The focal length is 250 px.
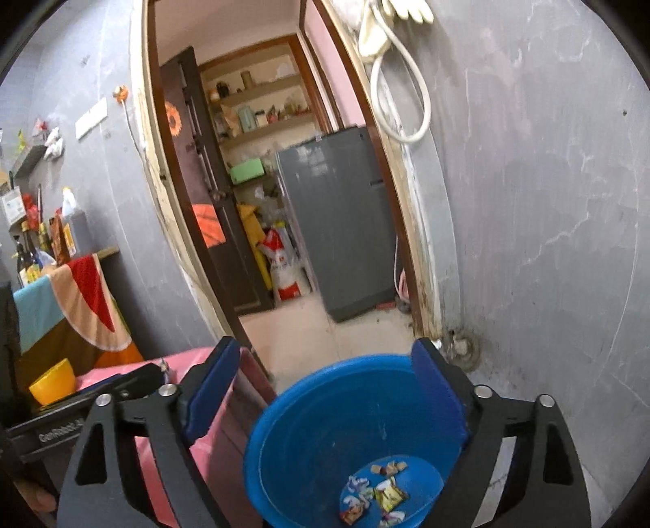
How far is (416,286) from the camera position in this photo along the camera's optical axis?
845 millimetres

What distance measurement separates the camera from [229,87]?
1.54 metres

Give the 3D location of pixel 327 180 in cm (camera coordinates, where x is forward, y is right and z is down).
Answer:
(100.8, 2.1, -38.1)

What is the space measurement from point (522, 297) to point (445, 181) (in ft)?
1.35

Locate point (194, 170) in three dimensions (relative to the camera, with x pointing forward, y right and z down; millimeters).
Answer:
(1302, -789, -621)

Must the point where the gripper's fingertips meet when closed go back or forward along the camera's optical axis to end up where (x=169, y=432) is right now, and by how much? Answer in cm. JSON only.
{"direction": "back", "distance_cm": 7.7}

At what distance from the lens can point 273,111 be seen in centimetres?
165.6

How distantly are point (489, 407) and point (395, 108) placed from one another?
0.76 meters

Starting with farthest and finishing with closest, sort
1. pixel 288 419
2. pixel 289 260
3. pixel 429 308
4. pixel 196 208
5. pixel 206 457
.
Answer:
pixel 289 260 > pixel 196 208 > pixel 429 308 > pixel 288 419 > pixel 206 457

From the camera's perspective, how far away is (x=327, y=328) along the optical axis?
1.21 m

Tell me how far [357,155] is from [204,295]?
828 mm

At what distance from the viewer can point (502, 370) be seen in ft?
1.95

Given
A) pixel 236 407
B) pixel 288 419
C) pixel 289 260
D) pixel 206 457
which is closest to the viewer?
pixel 206 457

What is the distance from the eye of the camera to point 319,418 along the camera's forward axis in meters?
0.34

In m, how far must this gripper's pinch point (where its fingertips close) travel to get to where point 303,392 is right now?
0.25

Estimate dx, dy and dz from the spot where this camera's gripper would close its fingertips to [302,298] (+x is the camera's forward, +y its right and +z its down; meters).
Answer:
(1.499, -0.135, 0.143)

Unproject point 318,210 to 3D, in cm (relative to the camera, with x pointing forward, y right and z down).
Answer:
(103.5, -1.6, -25.6)

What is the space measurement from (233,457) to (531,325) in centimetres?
66.0

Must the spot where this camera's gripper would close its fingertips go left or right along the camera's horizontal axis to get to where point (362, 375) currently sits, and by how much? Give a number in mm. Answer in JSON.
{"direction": "right", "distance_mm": 56}

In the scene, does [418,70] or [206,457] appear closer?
[206,457]

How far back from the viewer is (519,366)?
1.649 feet

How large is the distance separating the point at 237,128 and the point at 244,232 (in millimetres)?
906

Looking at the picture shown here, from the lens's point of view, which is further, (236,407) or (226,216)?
(226,216)

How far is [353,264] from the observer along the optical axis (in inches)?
44.40

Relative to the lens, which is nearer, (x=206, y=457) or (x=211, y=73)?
(x=206, y=457)

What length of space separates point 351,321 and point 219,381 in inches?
45.27

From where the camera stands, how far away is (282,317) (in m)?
1.47
